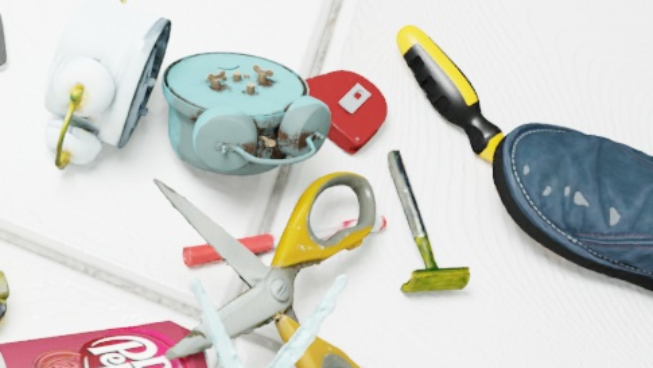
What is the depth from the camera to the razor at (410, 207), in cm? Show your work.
Opposite edges: (397, 150), (412, 295)
Real span parallel to the image plane ≈ 9.5 cm
Apparent span = sqrt((412 - 397)^2 + (295 - 150)^2) = 146 px
Focal length ≈ 1240 px
Depth = focal length * real span / apparent span = 1240 * 9.5 / 146 = 80.7 cm
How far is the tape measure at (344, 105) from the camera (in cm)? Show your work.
Opposite edges: (319, 74), (354, 154)
Real span parallel to the image plane ≈ 5.8 cm
Apparent span = sqrt((354 - 319)^2 + (154 - 74)^2) = 87 px
Depth = focal length * real span / apparent span = 1240 * 5.8 / 87 = 82.7 cm
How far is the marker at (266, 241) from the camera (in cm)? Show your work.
Opposite edges: (182, 259), (386, 218)
Real span parallel to the image plane ≈ 12.9 cm
Apparent span = sqrt((386 - 182)^2 + (259 - 218)^2) = 208 px
Depth = focal length * real span / apparent span = 1240 * 12.9 / 208 = 76.9 cm
